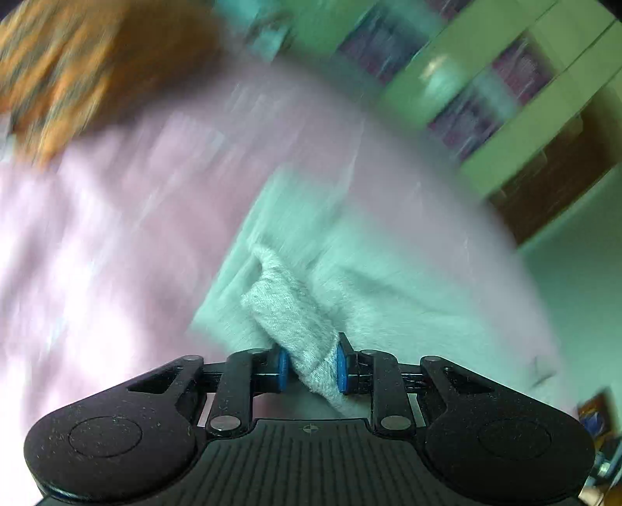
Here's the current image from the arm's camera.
How far from the camera would you say pixel <470, 97> is? Answer in a sentence.
I'd say 143 cm.
Give the 3D distance separating pixel <470, 97> and pixel <542, 195>. Tell me briefly.
Roughly 160 cm in a straight line.
what is distance of pixel <542, 195> to the camera
Tell me briefly.
Estimated at 220 cm.
What distance separates pixel <463, 167> from the camera? Tell me briefly.
About 178 cm from the camera.
How far do you reckon pixel <275, 60> is from pixel <537, 193>? Answer in a sentence.
It's about 299 cm.
Pixel <463, 167> and pixel <353, 26>: distance? Tell me briefly.
Approximately 121 cm.
